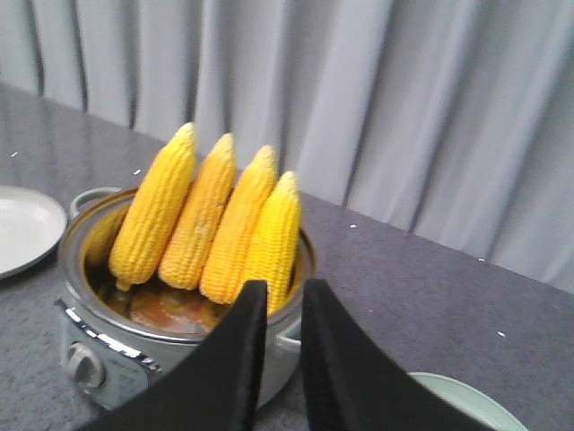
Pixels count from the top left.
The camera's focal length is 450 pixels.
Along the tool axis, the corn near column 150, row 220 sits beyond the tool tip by 30.9 cm.
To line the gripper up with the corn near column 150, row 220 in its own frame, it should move 13.2 cm to the left and 10.5 cm down.
